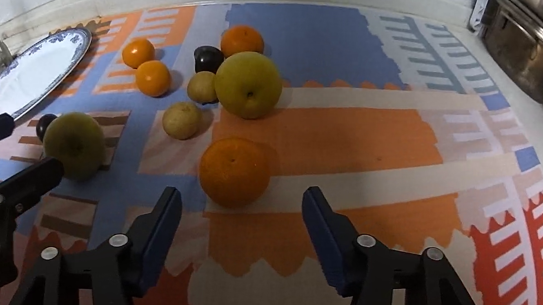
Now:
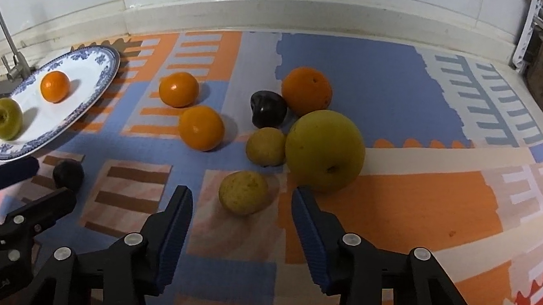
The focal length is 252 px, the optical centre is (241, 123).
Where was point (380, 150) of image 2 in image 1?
[308, 88]
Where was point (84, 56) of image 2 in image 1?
[60, 38]
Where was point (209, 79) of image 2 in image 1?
[165, 45]
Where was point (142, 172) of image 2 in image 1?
[108, 118]
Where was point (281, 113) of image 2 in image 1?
[217, 62]
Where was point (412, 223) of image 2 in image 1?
[337, 146]
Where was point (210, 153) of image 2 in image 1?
[161, 98]
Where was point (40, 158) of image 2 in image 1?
[25, 123]
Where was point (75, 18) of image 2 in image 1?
[52, 6]
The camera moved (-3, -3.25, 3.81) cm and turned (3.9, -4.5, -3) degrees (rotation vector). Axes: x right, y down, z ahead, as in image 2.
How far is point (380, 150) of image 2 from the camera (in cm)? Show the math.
Same point in image 1: (308, 88)
Lens distortion: too large to triangulate
Depth by eye ≈ 17.0 cm
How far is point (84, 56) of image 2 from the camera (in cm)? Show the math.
Same point in image 1: (60, 38)
Lens distortion: too large to triangulate
Depth by eye ≈ 31.0 cm
